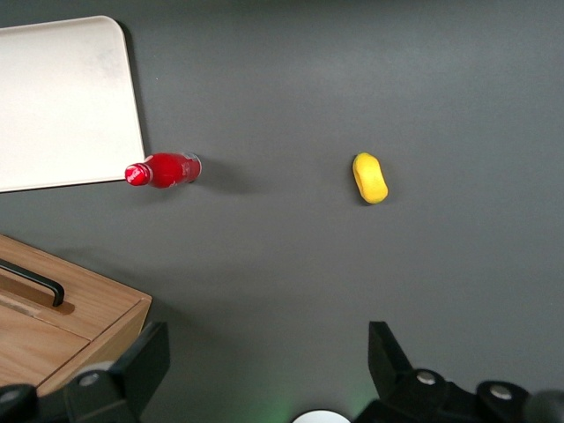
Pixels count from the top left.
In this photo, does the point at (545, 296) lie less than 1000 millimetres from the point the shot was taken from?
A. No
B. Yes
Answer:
B
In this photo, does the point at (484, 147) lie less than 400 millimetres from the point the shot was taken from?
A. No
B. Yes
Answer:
A
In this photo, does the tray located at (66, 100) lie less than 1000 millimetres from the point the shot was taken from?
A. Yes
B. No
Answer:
A
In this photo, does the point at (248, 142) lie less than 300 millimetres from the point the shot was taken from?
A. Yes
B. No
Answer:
B
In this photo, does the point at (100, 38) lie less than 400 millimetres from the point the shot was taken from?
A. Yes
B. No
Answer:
B
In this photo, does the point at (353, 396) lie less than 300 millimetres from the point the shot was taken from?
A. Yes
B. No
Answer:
B
